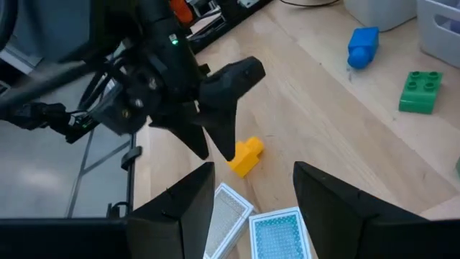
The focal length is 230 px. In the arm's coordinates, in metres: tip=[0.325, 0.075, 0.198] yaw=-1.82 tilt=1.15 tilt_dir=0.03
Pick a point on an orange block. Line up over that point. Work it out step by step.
Orange block: at (248, 150)
Going straight down, the gripper lands at: (343, 254)
Offset right in the image ≈ -0.081 m
Offset up in the image ≈ 0.138 m
Image right, in the arm's axes = (cos(yaw), sin(yaw)) = (cos(-1.82), sin(-1.82)) = (-0.247, -0.969)
Image up, in the arm's axes = (-sin(yaw), cos(yaw)) = (0.969, -0.247)
Move = offset right × image right + offset up × image up = -0.081 × (-0.247, -0.969) + 0.138 × (0.969, -0.247) = (0.154, 0.044) m
Goal = tip + move = (0.325, 0.075) + (0.154, 0.044) = (0.479, 0.119) m
Distance to move = √(0.154² + 0.044²) = 0.160 m
Lined up before the move (within 0.02 m)? 0.160 ≥ 0.02, so no
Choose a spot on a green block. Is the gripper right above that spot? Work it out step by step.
Green block: at (417, 100)
Going straight down, the gripper lands at: (343, 254)
Offset right in the image ≈ 0.130 m
Offset up in the image ≈ 0.143 m
Image right, in the arm's axes = (cos(yaw), sin(yaw)) = (cos(-1.82), sin(-1.82)) = (-0.247, -0.969)
Image up, in the arm's axes = (-sin(yaw), cos(yaw)) = (0.969, -0.247)
Move = offset right × image right + offset up × image up = 0.130 × (-0.247, -0.969) + 0.143 × (0.969, -0.247) = (0.106, -0.161) m
Goal = tip + move = (0.325, 0.075) + (0.106, -0.161) = (0.431, -0.086) m
Distance to move = √(0.106² + (-0.161)²) = 0.193 m
Lined up (within 0.02 m)? 0.193 ≥ 0.02, so no
